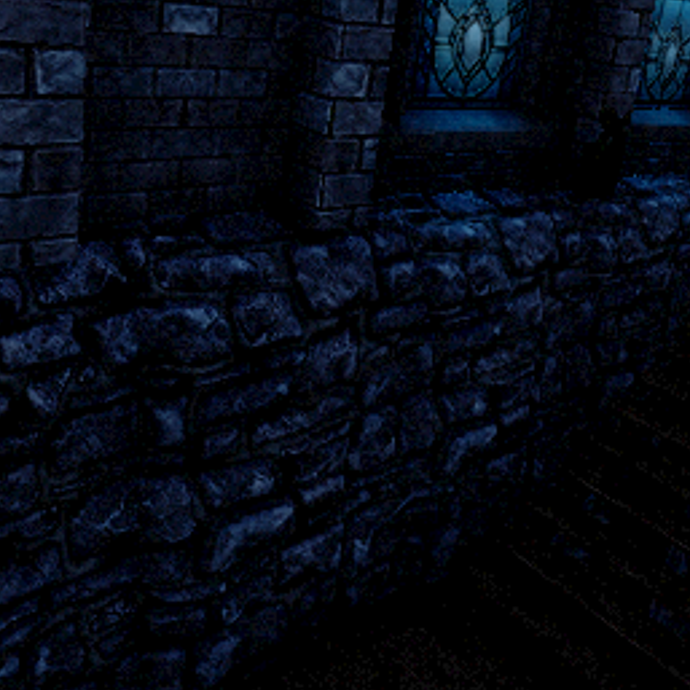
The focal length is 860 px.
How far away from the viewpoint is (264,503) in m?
5.94

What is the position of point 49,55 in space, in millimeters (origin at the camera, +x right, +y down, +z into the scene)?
(-1410, -1420, 4140)

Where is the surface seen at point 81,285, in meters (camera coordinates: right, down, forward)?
(-1.43, -0.37, 4.94)

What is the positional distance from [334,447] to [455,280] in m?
1.49

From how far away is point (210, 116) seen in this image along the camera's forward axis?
5292 mm

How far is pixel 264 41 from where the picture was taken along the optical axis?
5.28 metres

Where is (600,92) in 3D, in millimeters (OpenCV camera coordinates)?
(2244, -2218, 7080)

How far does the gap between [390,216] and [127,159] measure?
208 cm

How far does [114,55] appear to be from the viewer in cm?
476

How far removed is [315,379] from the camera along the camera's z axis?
5834mm

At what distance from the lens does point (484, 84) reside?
22.1 feet

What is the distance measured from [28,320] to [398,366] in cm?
265

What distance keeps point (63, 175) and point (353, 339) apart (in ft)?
7.50

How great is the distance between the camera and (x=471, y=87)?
21.8 feet

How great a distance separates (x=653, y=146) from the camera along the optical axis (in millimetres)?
8554

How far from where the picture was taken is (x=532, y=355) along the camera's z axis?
7.44 meters
